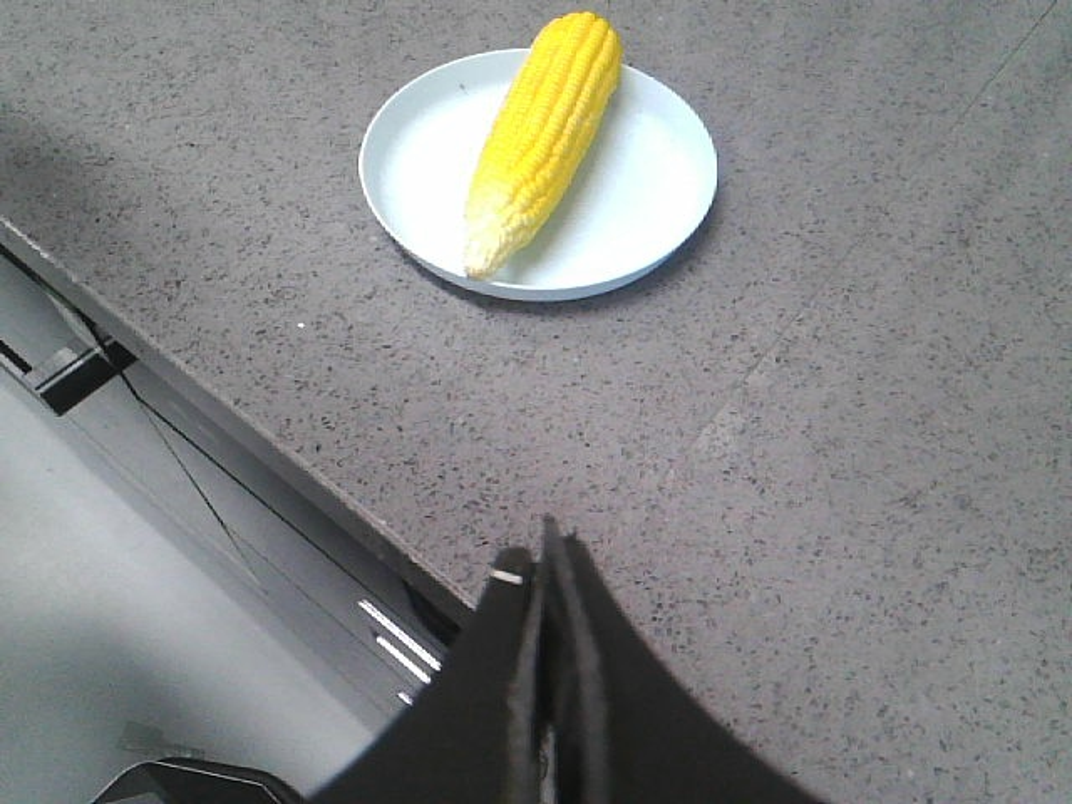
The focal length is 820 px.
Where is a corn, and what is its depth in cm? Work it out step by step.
Pixel: (545, 126)
Endpoints: (492, 125), (576, 167)
Size in pixels = sqrt((576 - 492)^2 + (167 - 125)^2) = 94 px
Actual size: about 4.6 cm
Depth = focal length * actual size / size in pixels = 820 * 4.6 / 94 = 40.1 cm
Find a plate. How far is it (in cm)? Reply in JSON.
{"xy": [639, 196], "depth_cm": 43.5}
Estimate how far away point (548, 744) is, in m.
0.096
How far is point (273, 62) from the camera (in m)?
0.498
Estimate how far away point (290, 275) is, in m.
0.403
